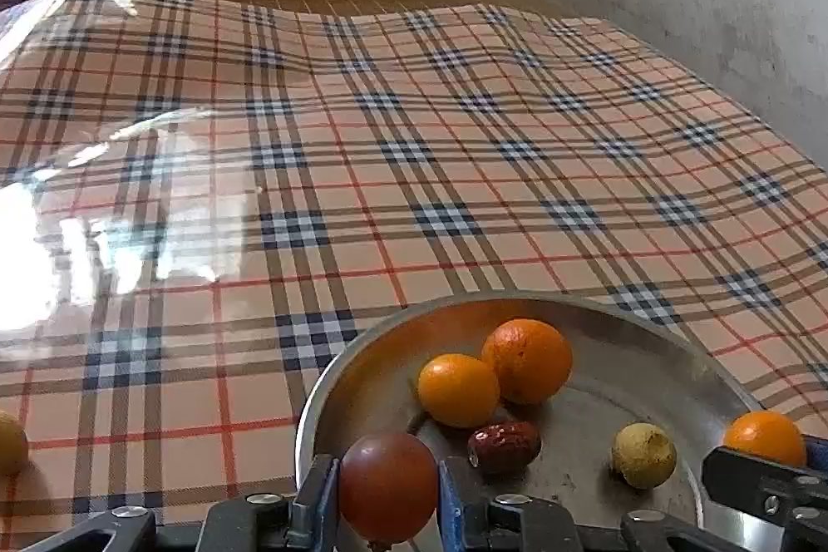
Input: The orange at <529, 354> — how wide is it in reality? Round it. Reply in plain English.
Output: The width of the orange at <529, 354> is 0.04 metres.
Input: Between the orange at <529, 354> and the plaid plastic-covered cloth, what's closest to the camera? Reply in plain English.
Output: Out of the orange at <529, 354> and the plaid plastic-covered cloth, closest to the camera is the orange.
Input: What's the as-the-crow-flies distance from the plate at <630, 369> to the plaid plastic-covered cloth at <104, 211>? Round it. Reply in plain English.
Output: The plate at <630, 369> and the plaid plastic-covered cloth at <104, 211> are 0.34 metres apart.
